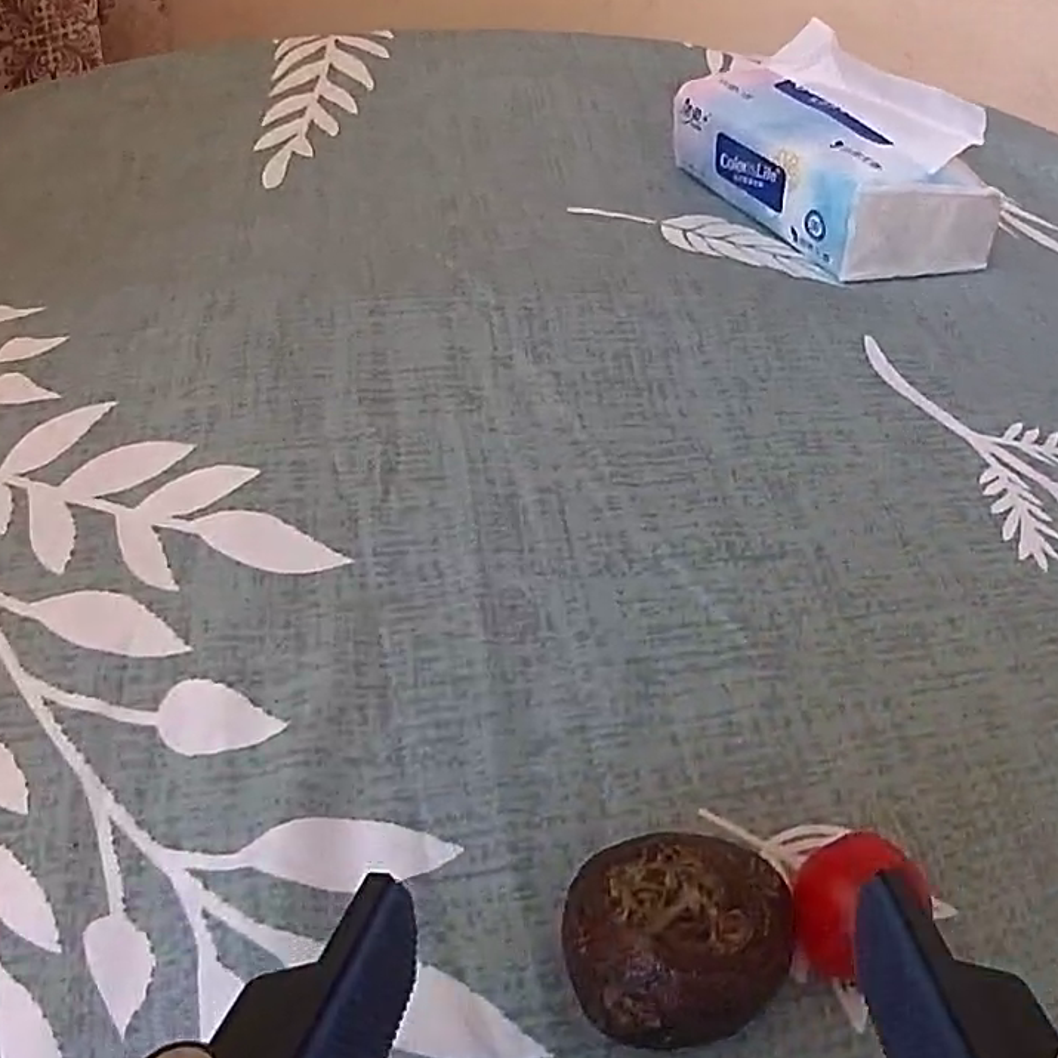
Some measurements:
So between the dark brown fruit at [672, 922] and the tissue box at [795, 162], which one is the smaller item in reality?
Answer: the dark brown fruit
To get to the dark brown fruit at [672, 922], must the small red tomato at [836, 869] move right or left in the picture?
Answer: left
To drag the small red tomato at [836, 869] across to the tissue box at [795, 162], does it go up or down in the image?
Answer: up
